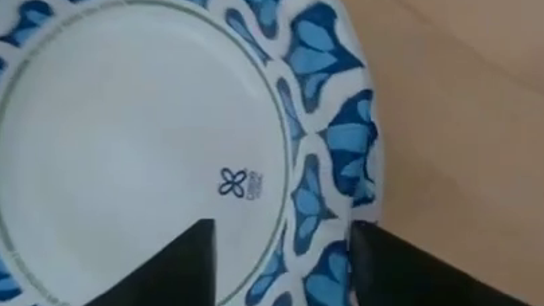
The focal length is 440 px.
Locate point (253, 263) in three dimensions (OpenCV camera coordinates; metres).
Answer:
(-0.007, 0.043, 0.166)

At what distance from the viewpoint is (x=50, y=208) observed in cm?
17.6

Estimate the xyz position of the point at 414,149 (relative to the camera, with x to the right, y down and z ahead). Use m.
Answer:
(0.059, -0.001, 0.188)

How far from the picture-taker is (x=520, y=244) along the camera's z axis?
0.18 meters

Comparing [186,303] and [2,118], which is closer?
[186,303]

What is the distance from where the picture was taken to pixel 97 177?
181mm

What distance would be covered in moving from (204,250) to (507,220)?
5.60 inches

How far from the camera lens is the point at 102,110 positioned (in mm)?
180

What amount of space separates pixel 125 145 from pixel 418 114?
124mm

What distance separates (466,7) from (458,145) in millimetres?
56

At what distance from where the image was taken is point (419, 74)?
186 millimetres

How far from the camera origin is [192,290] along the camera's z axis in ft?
0.28

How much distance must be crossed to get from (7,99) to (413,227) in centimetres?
17.8

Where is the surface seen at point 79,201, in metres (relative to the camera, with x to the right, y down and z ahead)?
(-0.082, 0.021, 0.179)

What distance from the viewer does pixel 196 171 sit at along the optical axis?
0.18 meters

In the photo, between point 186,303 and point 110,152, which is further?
point 110,152

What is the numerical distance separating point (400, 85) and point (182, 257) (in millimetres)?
136

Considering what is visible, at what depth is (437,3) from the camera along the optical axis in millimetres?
184

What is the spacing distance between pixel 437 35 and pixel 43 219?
0.18 m

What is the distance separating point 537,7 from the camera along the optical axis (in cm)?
18.0
